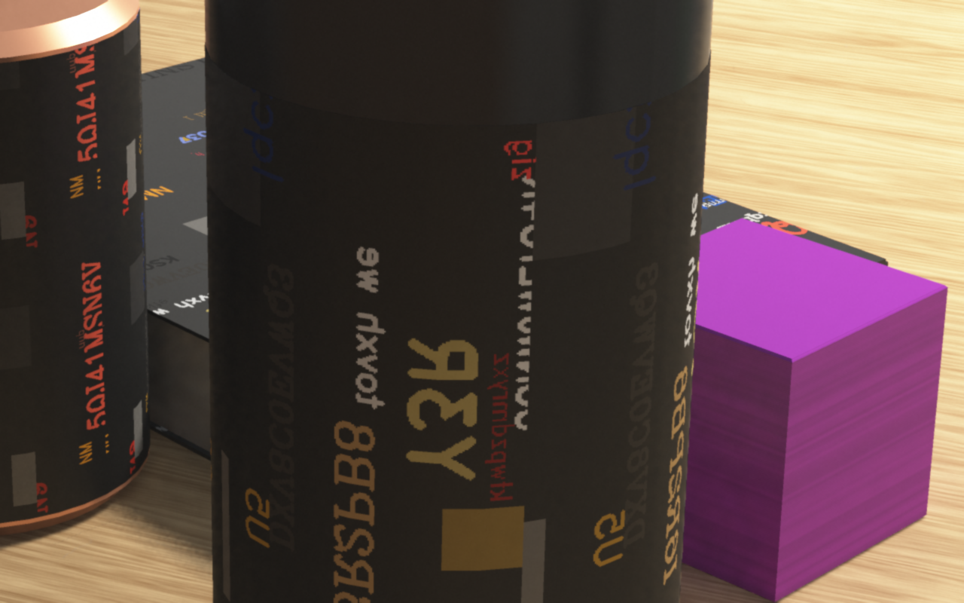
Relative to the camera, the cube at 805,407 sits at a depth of 22.5in.
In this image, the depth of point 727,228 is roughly 24.7in.
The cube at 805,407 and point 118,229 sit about 5.7in from each other.
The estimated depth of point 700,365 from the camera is 22.8in.
